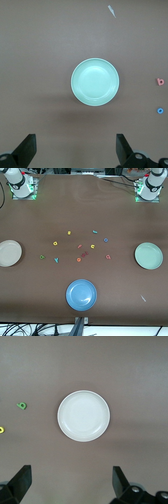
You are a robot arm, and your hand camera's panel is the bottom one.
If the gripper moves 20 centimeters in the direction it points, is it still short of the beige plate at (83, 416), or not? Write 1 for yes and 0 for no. 1
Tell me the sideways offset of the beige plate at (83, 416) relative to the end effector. 0.020 meters to the right.
